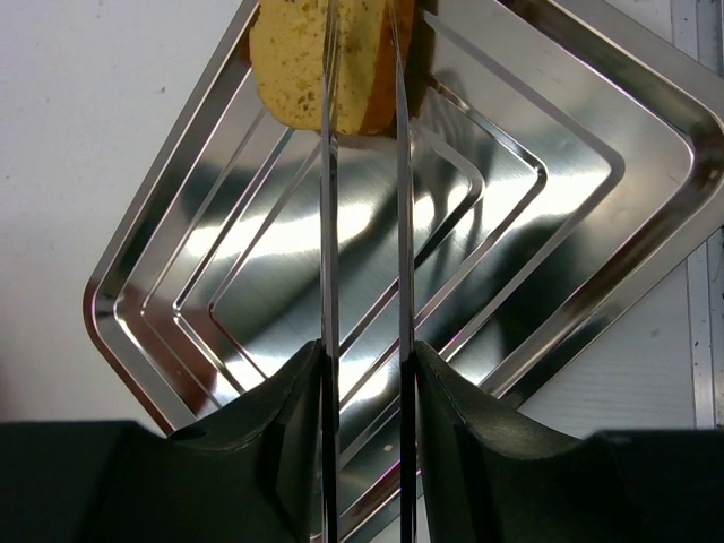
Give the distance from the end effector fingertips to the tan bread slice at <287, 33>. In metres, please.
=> 0.163
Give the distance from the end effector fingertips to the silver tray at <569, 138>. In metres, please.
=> 0.133
